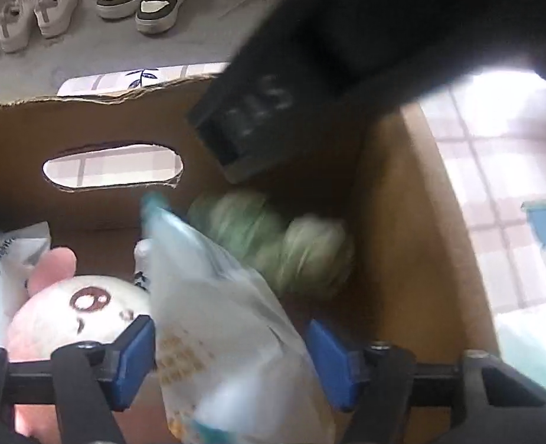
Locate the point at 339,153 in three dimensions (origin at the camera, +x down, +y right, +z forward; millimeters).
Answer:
(-34, 33, 214)

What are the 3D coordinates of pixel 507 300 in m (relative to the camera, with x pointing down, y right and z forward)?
(0.049, 0.148, 0.244)

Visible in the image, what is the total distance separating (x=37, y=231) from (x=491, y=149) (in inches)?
12.60

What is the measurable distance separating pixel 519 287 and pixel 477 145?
0.378ft

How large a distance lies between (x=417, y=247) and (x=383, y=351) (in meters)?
0.07

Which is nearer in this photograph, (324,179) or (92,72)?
(324,179)

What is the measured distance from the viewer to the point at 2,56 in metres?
0.98

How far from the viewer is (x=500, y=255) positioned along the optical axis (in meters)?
0.26

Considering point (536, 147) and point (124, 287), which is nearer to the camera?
point (124, 287)

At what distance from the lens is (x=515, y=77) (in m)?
0.35

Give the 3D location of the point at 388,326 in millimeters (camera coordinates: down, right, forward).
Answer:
(45, 51, 183)

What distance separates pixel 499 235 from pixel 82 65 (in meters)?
1.00

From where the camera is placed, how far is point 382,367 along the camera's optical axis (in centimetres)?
9.1

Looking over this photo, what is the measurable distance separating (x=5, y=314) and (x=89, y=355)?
0.12 metres

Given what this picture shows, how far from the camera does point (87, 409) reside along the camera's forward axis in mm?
68

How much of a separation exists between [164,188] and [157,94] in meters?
0.06

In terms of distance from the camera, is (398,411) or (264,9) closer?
(398,411)

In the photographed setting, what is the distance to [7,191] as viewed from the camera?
0.744 feet

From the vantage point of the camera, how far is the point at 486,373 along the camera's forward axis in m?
0.09

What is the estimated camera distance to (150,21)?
98.0cm

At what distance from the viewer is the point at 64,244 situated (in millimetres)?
261

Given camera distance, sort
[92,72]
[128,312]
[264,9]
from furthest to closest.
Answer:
[264,9]
[92,72]
[128,312]

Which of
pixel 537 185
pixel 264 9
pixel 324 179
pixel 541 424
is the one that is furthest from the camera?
pixel 264 9
